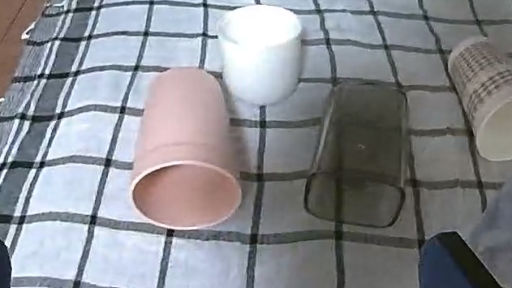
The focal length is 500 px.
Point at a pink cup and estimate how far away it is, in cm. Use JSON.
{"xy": [188, 149], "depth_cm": 30.9}
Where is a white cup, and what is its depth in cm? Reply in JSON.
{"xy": [261, 53], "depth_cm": 37.6}
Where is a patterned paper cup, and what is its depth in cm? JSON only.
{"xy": [501, 98], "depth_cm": 32.7}
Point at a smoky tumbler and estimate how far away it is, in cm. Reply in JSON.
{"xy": [359, 155], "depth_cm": 37.8}
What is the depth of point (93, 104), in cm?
43.7
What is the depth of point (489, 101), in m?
0.334
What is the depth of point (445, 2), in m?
0.505
